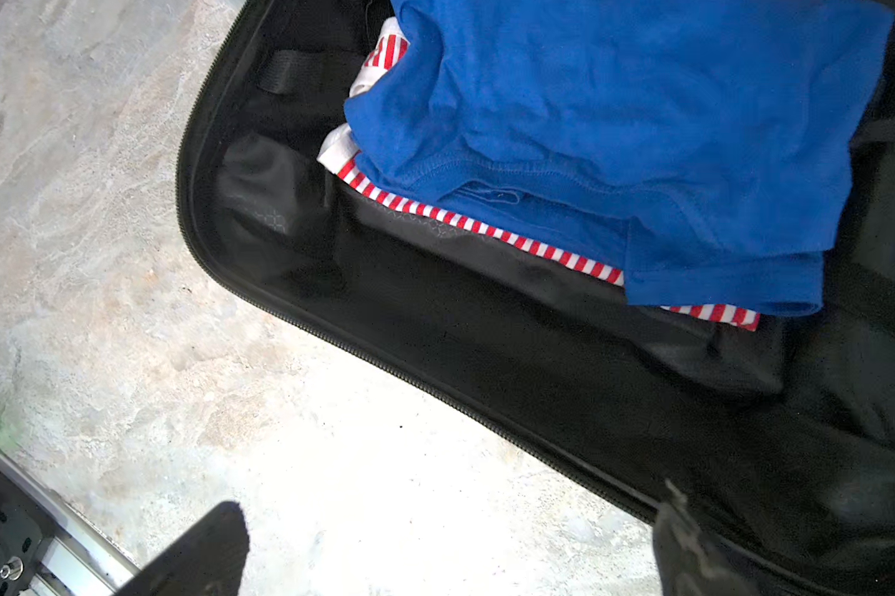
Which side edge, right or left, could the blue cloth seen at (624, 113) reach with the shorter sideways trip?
right
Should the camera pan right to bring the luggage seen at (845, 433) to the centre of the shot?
yes
